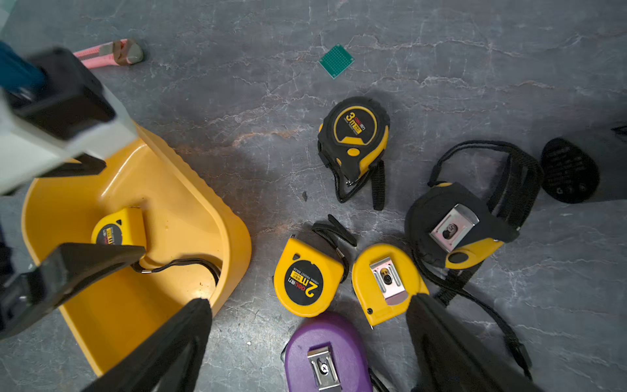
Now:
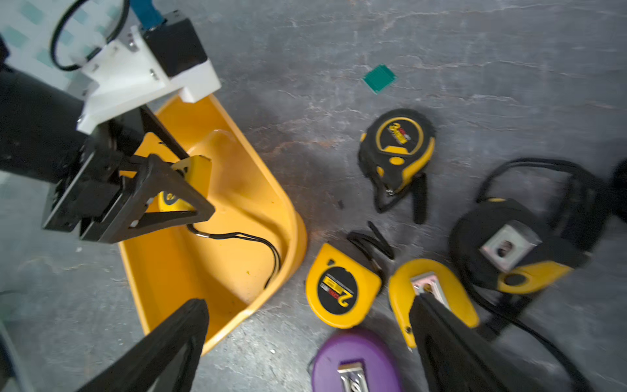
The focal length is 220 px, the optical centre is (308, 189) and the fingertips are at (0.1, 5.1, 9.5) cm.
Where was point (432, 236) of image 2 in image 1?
[390, 220]
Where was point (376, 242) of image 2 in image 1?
[338, 231]
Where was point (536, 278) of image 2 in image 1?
[476, 254]
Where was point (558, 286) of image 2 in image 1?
[495, 256]
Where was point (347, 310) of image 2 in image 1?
[313, 300]
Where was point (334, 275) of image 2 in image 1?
[300, 269]
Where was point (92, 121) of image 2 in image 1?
out of view
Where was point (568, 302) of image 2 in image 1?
[502, 269]
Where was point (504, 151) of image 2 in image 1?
[454, 133]
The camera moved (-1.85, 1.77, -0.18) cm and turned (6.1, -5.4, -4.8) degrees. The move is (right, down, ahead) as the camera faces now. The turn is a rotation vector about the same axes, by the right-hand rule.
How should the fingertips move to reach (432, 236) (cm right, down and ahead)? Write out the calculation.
In image 1: (390, 220)
Lens distortion: small
Without the rotation = (390, 220) rotated by (-6.1, 5.4, 4.8) degrees = (413, 254)
Disparity in x = 413 − 432 = -19 px
Pixels from centre = 413 − 308 = 105 px
Depth = (focal length × move right − pixels from centre × move ahead) ÷ disparity = (220 × (-1.85) − 105 × (-0.18)) ÷ (-19) = (-407 − (-18.9)) ÷ (-19) = -388.1 ÷ (-19) = 20.4 cm
Right of the camera ≈ 11.6 cm
Down from the camera ≈ 4.0 cm
Offset = (right, down, depth) − fingertips = (11.6, 4.0, 20.4) − (0.1, 5.1, 9.5) = (11.5, -1.1, 10.9) cm
Between the fingers? no
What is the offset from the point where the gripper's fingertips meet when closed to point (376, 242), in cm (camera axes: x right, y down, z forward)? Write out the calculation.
In image 1: (338, 231)
Lens distortion: small
Without the rotation = (338, 231) rotated by (-6.1, 5.4, 4.8) degrees = (356, 260)
Disparity in x = 356 − 376 = -20 px
Pixels from centre = 356 − 308 = 48 px
Depth = (focal length × move right − pixels from centre × move ahead) ÷ disparity = (220 × (-1.85) − 48 × (-0.18)) ÷ (-20) = (-407 − (-8.64)) ÷ (-20) = -398.36 ÷ (-20) = 19.9 cm
Right of the camera ≈ 6.2 cm
Down from the camera ≈ 4.4 cm
Offset = (right, down, depth) − fingertips = (6.2, 4.4, 19.9) − (0.1, 5.1, 9.5) = (6.1, -0.7, 10.4) cm
Between the fingers? no
